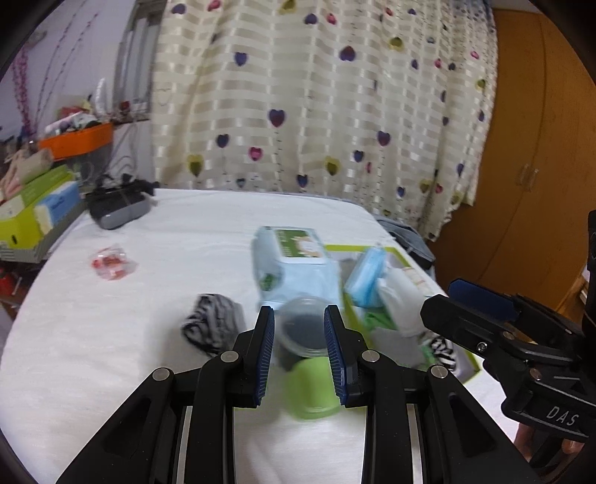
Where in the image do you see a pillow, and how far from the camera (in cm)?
Not in the image
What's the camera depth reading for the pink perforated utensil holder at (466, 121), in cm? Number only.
Pink perforated utensil holder not visible
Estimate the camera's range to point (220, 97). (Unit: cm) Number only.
53.1
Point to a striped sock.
(212, 328)
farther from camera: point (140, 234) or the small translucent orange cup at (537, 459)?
No small translucent orange cup in view
